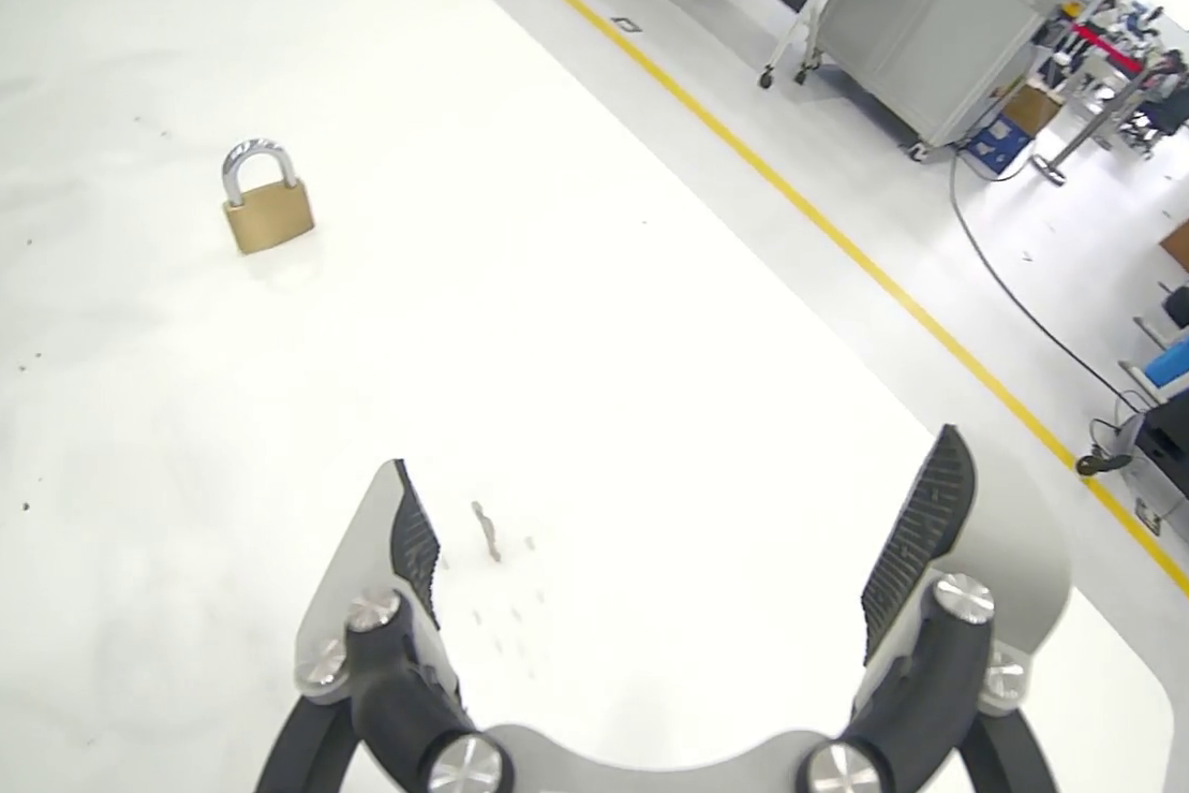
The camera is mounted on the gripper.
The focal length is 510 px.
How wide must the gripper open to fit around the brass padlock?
43 mm
